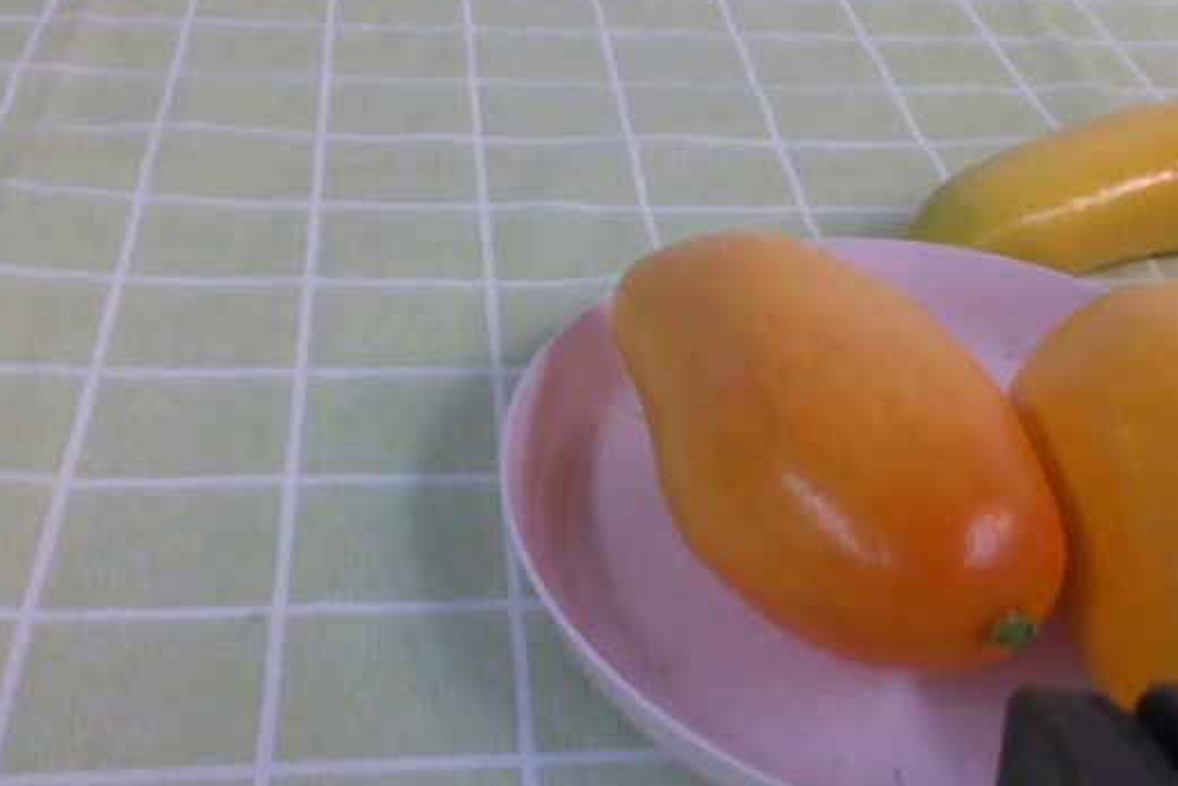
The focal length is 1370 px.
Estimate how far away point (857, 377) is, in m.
0.249
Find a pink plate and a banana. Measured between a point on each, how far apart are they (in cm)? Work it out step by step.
Pink plate: at (876, 757), depth ≈ 26.4 cm
Banana: at (1174, 176), depth ≈ 38.9 cm
Gap in the image plane ≈ 17.7 cm
Depth gap = 38.9 - 26.4 = 12.5 cm
Total distance = √(gap in the image plane² + depth gap²) = √(17.7² + 12.5²) = 21.7 cm
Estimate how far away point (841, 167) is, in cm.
44.1
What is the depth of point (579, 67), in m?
0.480
